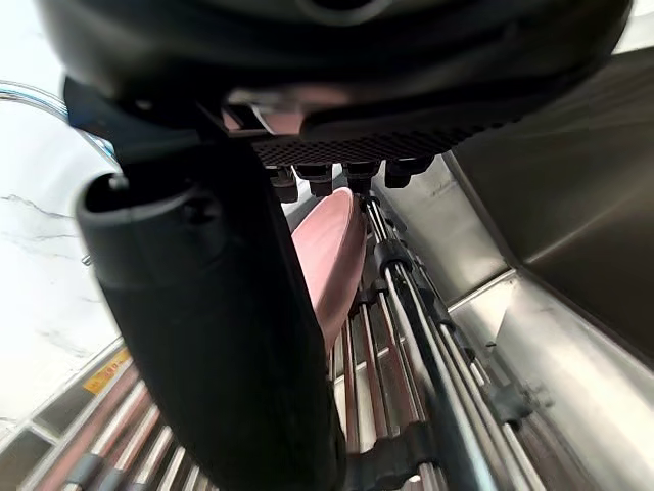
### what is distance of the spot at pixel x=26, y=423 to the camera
Depth: 43.1cm.

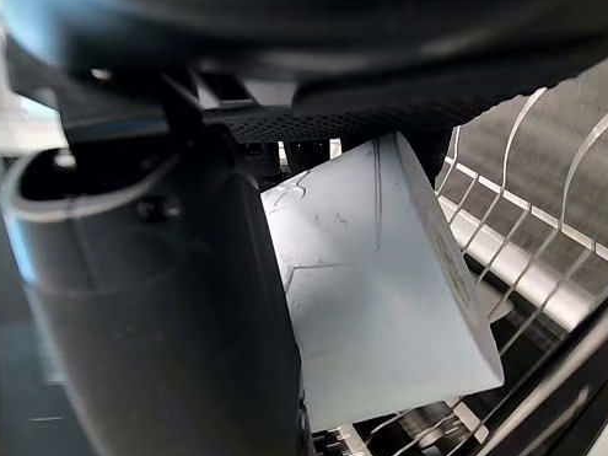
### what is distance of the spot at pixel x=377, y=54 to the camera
Depth: 5.1cm.

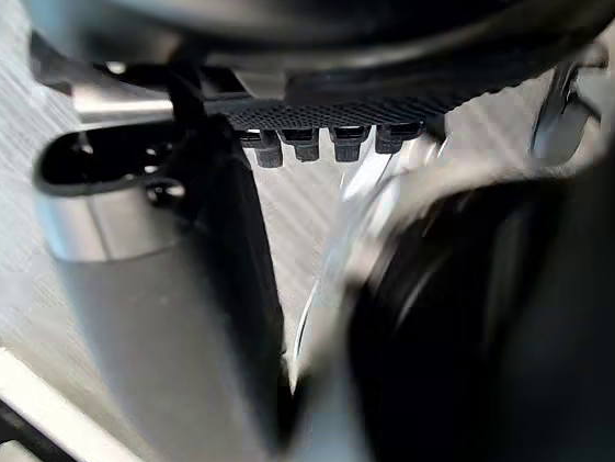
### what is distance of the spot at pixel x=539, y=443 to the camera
Depth: 6.2cm.

